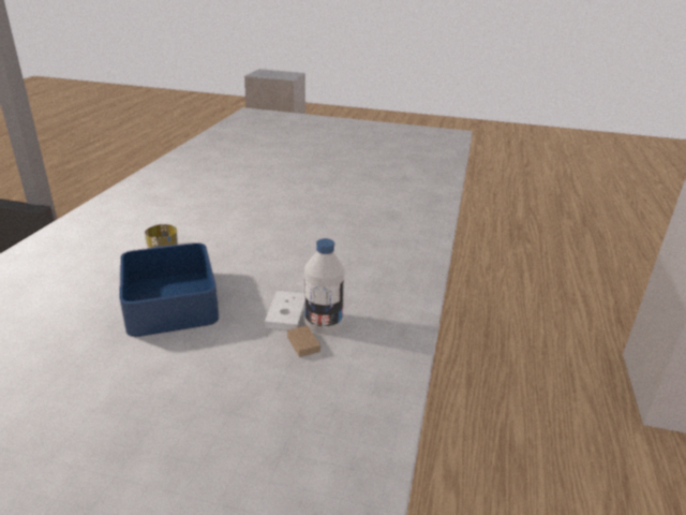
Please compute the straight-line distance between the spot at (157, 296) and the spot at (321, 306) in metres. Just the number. 0.319
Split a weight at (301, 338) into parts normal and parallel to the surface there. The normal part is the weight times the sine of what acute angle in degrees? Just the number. 90
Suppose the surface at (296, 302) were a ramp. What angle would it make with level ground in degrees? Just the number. 0
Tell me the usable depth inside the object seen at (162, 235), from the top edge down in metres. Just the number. 0.042
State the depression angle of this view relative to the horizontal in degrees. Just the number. 29
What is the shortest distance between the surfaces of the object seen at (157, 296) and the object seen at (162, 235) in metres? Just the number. 0.073
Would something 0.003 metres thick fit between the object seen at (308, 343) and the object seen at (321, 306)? Yes.
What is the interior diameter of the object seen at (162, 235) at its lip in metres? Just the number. 0.064
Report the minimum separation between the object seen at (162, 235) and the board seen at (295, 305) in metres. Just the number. 0.270
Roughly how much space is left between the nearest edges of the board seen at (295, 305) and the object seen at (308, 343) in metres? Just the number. 0.009
